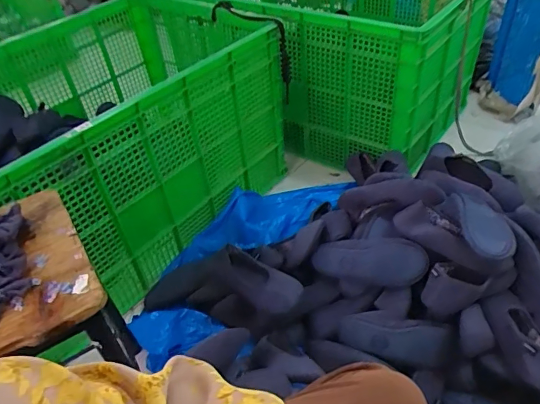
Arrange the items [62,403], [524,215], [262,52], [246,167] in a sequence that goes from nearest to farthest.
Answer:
[62,403], [524,215], [262,52], [246,167]

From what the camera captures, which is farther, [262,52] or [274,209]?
[274,209]

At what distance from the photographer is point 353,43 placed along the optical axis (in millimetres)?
1252

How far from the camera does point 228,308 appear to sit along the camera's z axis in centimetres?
105.6

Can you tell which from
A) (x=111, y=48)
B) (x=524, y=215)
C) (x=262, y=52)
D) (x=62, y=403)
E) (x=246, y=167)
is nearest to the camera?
(x=62, y=403)

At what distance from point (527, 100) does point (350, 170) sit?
747 mm

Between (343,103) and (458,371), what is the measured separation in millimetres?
842

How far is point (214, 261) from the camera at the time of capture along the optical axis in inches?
44.21

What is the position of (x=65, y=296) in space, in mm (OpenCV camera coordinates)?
(-273, 126, 584)

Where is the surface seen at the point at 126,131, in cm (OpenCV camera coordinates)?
(-31.8, -15.7, 97.2)

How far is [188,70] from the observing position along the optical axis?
3.425 feet

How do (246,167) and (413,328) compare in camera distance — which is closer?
(413,328)

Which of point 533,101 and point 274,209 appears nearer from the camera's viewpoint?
point 274,209

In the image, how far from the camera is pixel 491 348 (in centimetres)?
89.1

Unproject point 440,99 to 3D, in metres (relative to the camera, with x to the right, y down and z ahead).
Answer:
(0.575, -0.346, 1.477)

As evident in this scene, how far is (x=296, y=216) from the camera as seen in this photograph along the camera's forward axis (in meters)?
1.416

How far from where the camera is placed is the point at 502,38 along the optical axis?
182.8 centimetres

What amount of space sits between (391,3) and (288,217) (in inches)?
46.48

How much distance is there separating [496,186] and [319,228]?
49.3 cm

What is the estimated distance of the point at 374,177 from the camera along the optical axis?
1.086m

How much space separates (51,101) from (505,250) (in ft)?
4.570

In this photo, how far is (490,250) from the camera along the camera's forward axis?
2.950 feet

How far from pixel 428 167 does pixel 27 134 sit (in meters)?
1.160
